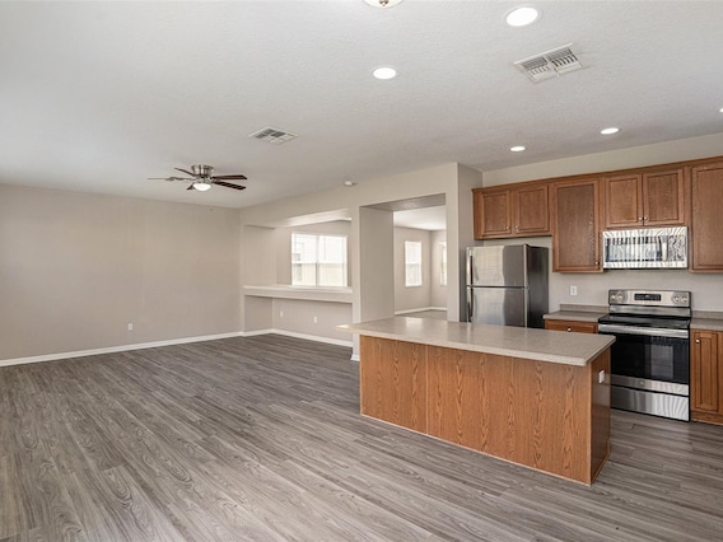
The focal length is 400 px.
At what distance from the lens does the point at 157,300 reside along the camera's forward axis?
294 inches

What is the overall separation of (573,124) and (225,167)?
392 centimetres

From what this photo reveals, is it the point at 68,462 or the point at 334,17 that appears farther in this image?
the point at 68,462

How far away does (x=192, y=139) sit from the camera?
400cm

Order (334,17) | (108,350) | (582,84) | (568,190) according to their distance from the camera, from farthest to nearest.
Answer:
(108,350) → (568,190) → (582,84) → (334,17)

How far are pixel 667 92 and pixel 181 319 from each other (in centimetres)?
784

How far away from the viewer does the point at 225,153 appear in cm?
448

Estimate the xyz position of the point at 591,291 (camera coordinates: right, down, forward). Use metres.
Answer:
(2.68, 0.24, 4.62)

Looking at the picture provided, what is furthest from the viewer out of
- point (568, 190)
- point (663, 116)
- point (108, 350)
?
point (108, 350)

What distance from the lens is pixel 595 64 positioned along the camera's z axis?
2.56 metres

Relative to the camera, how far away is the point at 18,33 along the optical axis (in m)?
2.24

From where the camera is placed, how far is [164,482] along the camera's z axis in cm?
270

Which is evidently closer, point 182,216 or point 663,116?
point 663,116

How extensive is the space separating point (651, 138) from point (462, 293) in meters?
2.52

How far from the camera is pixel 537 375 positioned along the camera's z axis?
109 inches

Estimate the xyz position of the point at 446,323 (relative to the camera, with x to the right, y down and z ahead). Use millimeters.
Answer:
(794, 493, 3737)

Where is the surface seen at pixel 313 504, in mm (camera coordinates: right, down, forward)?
(-284, 1397, 2409)

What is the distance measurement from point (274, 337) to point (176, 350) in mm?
1869

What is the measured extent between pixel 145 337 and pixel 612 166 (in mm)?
7687

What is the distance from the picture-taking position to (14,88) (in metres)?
2.90

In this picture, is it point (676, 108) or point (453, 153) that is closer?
point (676, 108)

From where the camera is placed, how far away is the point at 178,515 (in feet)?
7.64

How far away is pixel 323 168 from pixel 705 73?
3770mm
